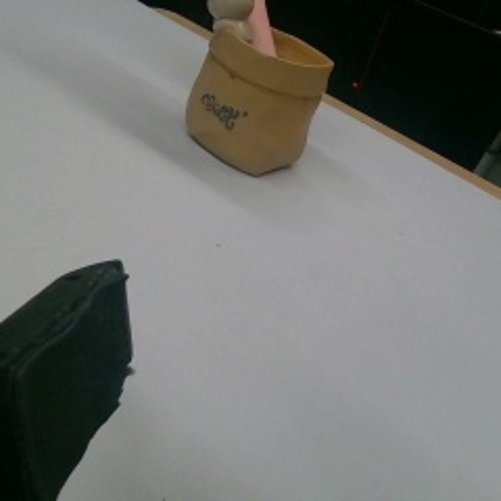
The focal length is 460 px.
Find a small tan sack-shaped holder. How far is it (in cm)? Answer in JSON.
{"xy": [257, 90], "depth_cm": 26.8}
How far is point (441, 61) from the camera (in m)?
1.633
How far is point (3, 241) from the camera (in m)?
0.189
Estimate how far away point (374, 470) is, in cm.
15.8
